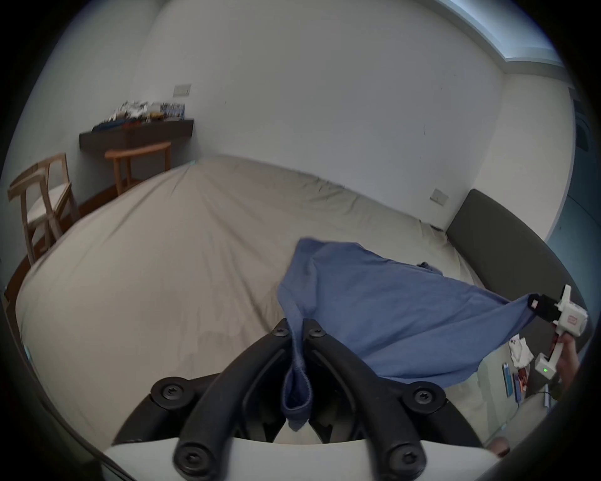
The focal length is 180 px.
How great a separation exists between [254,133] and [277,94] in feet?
1.041

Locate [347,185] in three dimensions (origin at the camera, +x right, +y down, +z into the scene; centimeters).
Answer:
(33.2, -39.5, 119.8)

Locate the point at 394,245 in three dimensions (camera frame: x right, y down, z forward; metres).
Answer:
(0.414, 0.020, 0.717)

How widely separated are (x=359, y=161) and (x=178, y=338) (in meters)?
1.271

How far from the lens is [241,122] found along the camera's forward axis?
3.313 feet

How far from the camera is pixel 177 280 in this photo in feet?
0.998

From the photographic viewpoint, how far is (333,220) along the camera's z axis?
0.722m

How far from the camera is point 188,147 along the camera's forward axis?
1.115 meters

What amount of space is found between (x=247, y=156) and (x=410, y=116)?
1177 millimetres

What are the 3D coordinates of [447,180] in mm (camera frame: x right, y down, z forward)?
(1153, -483, 1039)

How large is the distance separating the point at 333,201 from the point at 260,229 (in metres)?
0.514

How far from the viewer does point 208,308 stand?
0.284m

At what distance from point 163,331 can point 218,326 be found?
0.100 metres

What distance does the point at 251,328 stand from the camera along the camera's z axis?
283mm

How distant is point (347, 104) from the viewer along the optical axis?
34.96 inches

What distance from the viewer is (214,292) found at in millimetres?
315

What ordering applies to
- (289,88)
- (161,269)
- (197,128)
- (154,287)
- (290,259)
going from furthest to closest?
(197,128) → (289,88) → (290,259) → (161,269) → (154,287)

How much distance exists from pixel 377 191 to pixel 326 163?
1.399ft

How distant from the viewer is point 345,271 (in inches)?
10.40

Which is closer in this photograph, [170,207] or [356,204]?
[170,207]

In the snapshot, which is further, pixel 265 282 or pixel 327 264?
pixel 265 282

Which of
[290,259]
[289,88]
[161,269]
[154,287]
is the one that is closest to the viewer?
[154,287]
